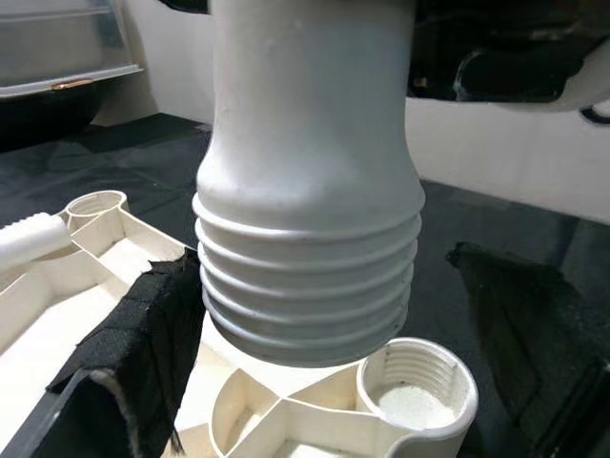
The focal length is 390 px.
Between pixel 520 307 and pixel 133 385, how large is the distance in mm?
71

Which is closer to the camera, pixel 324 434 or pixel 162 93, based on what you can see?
pixel 324 434

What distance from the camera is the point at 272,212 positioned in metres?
0.063

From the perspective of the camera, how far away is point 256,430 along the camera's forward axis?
186 mm

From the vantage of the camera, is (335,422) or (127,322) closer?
(127,322)

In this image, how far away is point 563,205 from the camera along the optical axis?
433mm

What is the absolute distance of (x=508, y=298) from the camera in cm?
7.7

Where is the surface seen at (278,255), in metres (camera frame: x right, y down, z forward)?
(-0.004, 0.005, 0.064)

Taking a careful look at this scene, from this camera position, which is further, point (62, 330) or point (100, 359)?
point (62, 330)

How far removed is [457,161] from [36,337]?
1.528 ft

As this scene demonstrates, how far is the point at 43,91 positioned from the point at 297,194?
0.754m

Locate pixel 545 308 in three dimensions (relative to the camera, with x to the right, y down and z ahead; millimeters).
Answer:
(43, 14, 68)

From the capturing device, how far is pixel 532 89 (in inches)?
2.93

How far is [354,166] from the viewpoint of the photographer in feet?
0.207

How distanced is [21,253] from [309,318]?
0.325 metres

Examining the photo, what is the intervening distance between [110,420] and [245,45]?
0.205 feet

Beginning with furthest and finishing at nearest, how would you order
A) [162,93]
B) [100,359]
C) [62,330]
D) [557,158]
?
[162,93], [557,158], [62,330], [100,359]

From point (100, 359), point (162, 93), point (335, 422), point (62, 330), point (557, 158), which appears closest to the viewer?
point (100, 359)

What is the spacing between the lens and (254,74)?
0.062 meters

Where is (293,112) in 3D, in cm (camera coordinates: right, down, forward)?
(-0.2, -1.8, 6.1)

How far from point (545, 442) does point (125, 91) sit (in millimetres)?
878

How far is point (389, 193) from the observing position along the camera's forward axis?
6.6cm

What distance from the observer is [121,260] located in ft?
1.134
